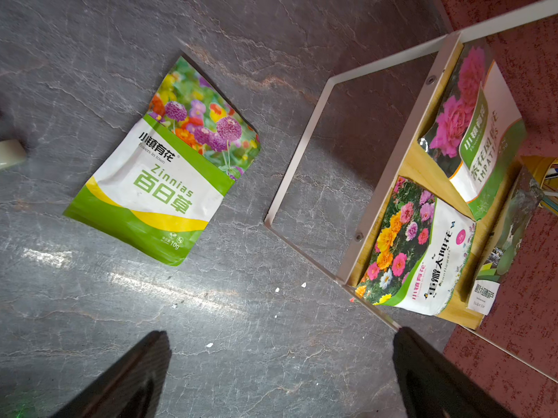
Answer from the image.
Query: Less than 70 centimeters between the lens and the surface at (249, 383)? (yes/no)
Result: yes
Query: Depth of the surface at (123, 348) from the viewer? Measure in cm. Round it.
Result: 28 centimeters
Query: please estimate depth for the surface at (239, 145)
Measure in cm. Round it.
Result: 27 centimeters
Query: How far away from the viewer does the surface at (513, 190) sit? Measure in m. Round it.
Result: 0.27 meters
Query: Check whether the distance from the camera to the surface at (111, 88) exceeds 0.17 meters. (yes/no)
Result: yes
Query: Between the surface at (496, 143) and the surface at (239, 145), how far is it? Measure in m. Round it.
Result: 0.26 meters
